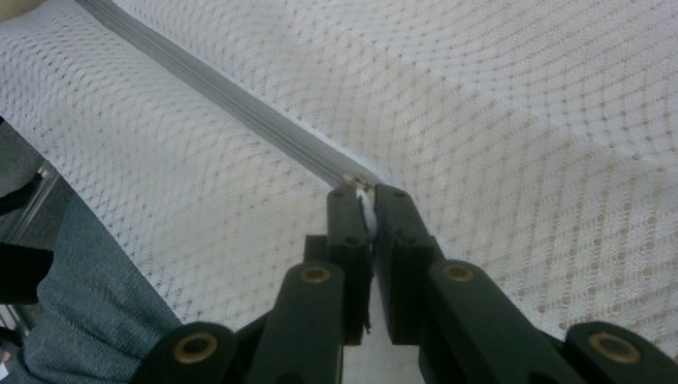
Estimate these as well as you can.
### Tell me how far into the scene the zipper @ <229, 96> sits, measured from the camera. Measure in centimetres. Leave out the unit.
19.4

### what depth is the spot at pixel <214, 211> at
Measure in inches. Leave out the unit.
6.7

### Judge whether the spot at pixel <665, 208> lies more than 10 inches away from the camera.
no

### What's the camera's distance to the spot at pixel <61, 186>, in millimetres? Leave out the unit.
1098

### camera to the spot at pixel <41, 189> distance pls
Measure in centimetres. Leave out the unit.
111.9

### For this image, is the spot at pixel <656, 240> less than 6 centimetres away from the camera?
no

